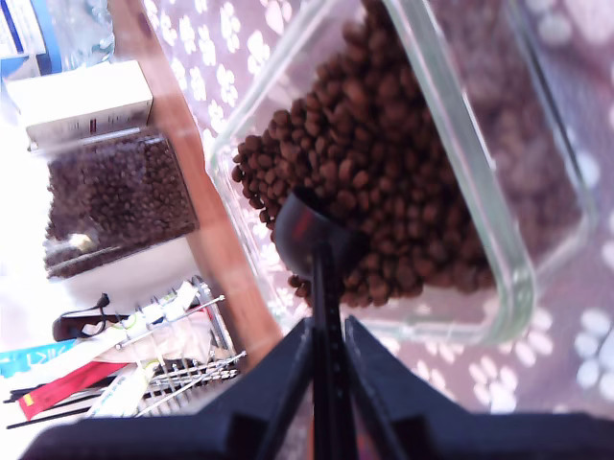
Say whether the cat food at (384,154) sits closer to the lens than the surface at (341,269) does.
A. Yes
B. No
A
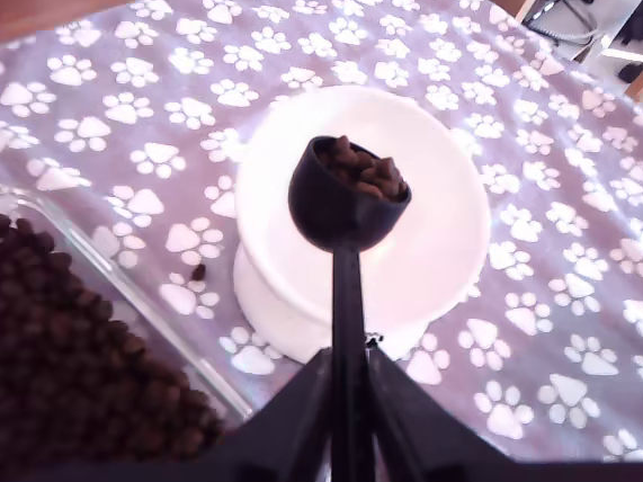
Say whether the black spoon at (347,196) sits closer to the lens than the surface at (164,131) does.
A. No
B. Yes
B
